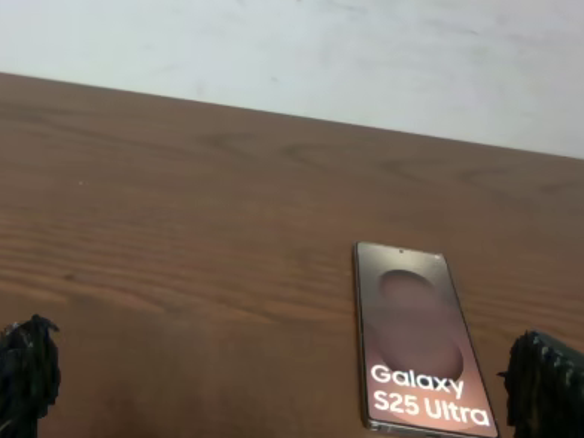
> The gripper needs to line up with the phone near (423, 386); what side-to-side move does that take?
8.7 cm to the right
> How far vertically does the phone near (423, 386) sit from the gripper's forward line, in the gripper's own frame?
16.9 cm down
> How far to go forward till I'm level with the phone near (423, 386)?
Around 14.2 cm
